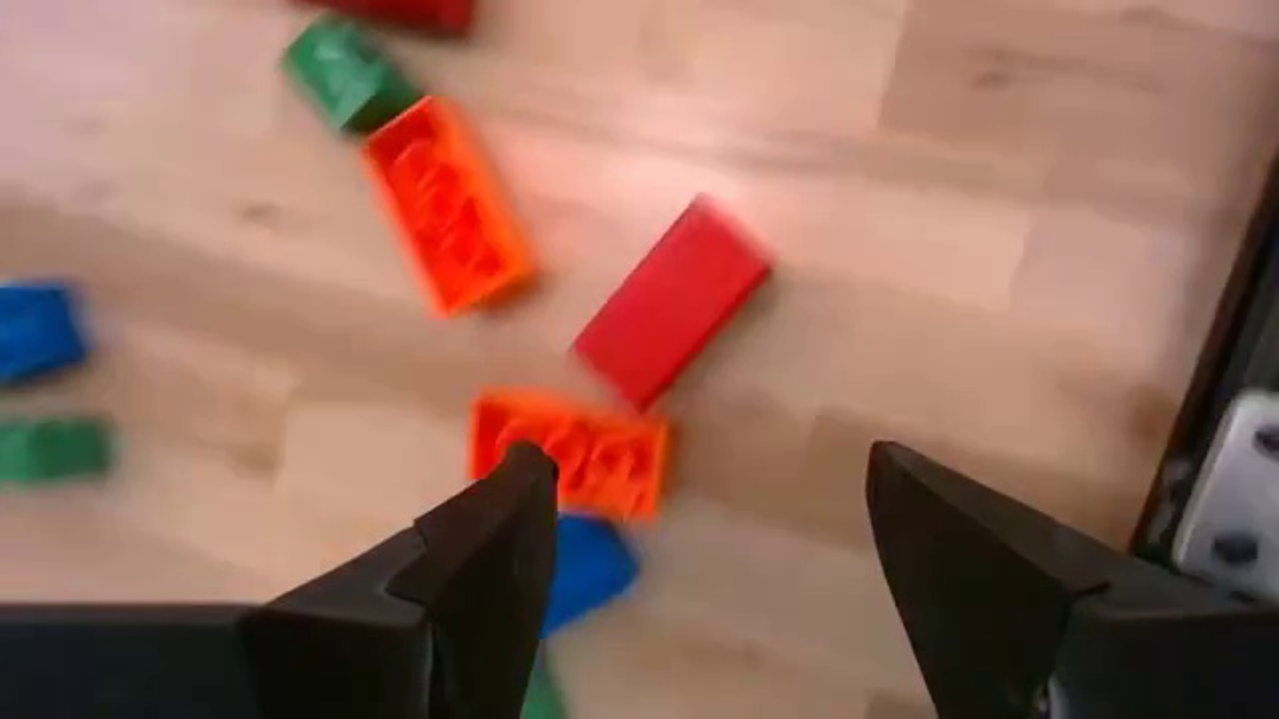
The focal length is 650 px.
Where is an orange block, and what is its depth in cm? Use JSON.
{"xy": [574, 454], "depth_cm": 20.9}
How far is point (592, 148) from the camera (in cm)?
21.8
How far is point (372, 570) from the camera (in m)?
0.07
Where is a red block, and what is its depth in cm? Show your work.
Pixel: (674, 298)
Endpoints: (606, 378), (738, 231)
Apparent size = sqrt((738 - 606)**2 + (378 - 231)**2) = 198 px
Physical size ~ 5.8 cm
Distance from the camera = focal length * physical size / apparent size = 650 * 5.8 / 198 = 19.0 cm
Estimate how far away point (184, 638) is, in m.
0.04
